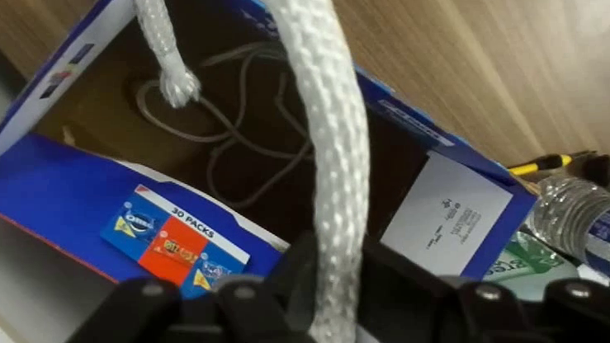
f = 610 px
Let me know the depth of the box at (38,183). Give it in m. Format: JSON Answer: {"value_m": 0.325}
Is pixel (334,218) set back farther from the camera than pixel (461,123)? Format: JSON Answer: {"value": false}
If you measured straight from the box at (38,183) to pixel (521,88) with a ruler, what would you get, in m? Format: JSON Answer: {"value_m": 0.421}
